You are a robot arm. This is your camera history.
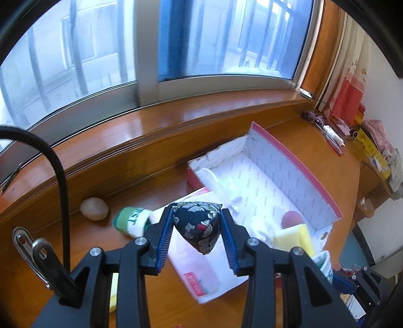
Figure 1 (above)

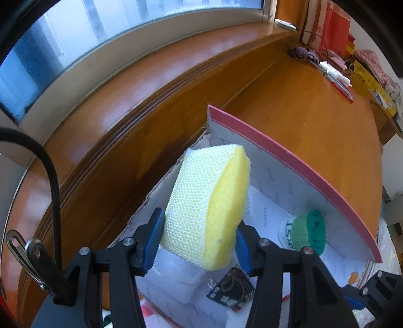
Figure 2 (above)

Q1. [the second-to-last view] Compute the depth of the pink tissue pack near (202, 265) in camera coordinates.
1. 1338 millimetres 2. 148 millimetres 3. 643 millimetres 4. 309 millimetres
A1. 2

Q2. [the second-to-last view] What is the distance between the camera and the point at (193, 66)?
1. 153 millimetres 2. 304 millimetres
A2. 2

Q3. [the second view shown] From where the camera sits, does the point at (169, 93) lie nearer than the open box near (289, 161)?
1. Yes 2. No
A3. 2

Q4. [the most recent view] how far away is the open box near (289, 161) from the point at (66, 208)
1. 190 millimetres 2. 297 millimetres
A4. 1

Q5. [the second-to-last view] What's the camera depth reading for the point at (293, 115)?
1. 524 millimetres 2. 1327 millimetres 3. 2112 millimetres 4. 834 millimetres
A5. 1

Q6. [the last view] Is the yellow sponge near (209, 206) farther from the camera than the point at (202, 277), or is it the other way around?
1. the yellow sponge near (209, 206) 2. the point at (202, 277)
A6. 2

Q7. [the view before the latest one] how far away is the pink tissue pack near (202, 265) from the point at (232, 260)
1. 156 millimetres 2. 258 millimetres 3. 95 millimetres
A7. 3

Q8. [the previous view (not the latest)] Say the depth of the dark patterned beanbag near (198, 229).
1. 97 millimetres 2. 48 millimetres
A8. 1

